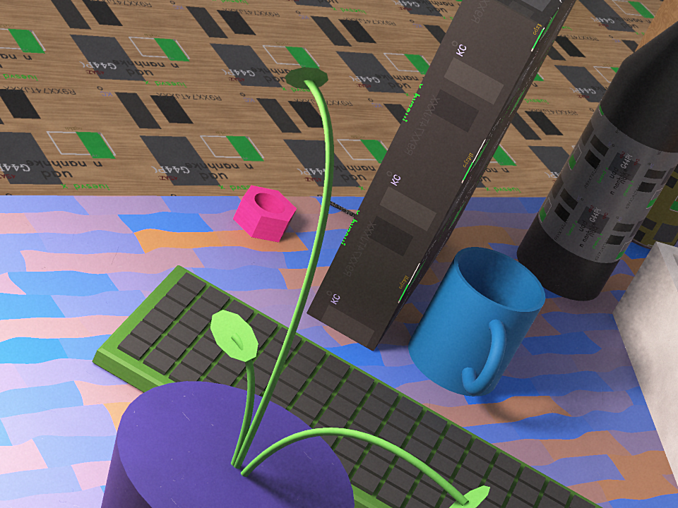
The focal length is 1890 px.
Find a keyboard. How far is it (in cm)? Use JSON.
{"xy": [323, 401], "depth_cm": 124.2}
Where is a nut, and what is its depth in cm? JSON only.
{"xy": [264, 214], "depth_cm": 139.1}
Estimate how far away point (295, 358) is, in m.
1.268
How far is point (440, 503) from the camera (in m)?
1.210
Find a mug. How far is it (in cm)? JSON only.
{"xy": [475, 325], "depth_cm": 131.1}
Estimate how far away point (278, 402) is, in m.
1.222
